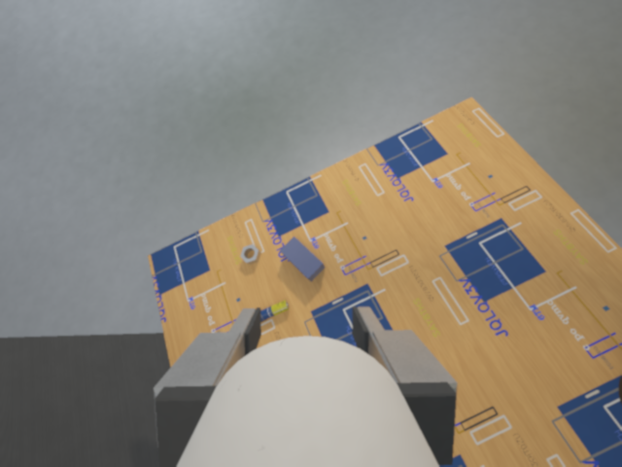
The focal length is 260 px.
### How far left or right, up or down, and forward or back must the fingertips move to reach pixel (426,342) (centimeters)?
right 15.2, down 10.4, forward 16.5

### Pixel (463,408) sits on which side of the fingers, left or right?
right

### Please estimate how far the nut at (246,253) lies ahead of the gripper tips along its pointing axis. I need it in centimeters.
25.4

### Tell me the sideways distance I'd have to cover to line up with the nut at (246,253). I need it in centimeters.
left 9.3

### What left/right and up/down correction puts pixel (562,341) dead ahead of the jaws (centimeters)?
right 30.3, down 9.2

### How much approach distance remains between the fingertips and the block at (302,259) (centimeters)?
21.4

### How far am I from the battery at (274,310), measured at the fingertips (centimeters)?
22.0

